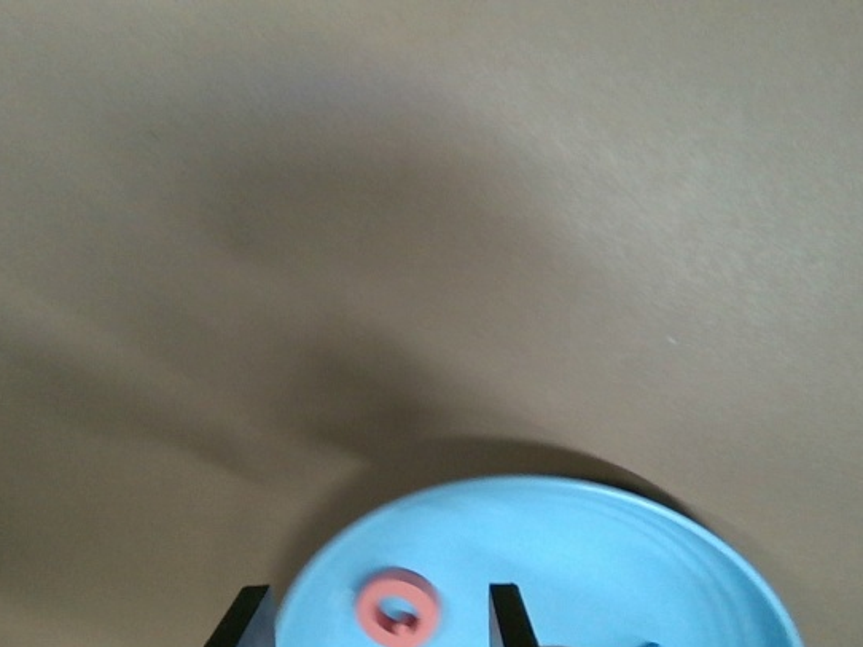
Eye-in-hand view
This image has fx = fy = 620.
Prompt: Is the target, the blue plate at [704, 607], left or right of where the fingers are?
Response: Right

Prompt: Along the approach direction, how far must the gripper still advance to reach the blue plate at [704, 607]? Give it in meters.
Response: Roughly 0.06 meters

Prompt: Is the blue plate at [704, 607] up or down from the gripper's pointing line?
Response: Down

